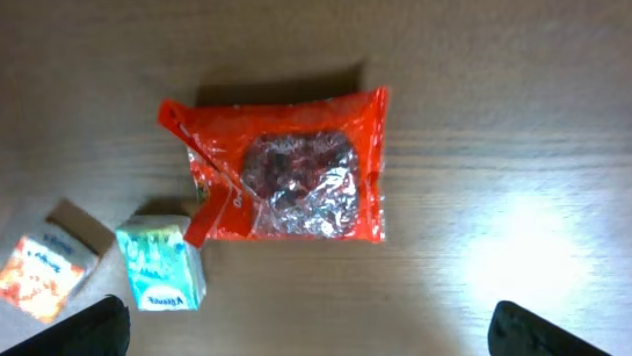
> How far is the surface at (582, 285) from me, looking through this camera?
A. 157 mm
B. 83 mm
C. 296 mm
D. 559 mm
C.
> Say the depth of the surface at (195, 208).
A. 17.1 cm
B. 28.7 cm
B.
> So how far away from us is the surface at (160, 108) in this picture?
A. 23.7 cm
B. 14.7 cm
A.
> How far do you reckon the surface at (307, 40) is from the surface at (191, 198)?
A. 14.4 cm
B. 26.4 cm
A.
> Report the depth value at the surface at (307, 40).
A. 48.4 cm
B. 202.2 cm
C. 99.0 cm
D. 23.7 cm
D.
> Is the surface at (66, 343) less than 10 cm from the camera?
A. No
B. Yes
B.
